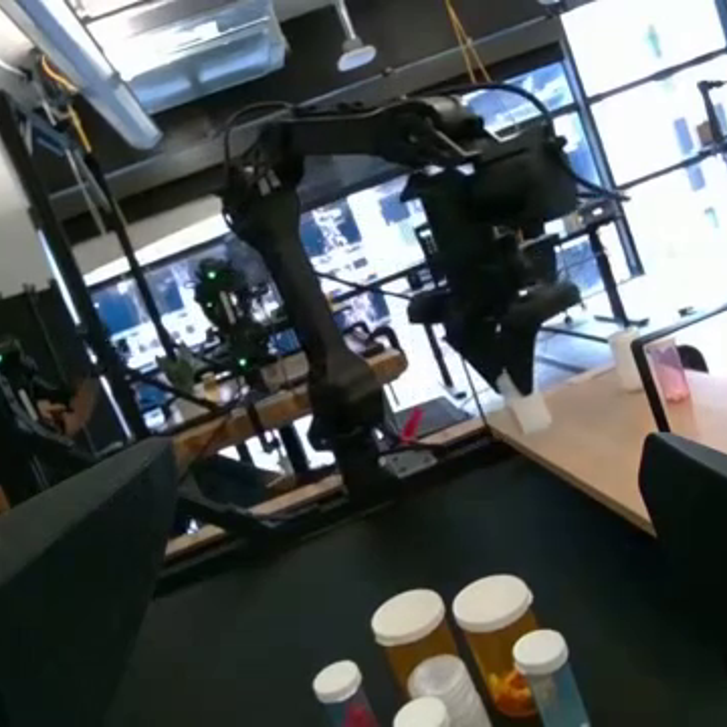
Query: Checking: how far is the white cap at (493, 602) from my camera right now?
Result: approximately 36.9cm
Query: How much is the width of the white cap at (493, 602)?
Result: approximately 4.3cm
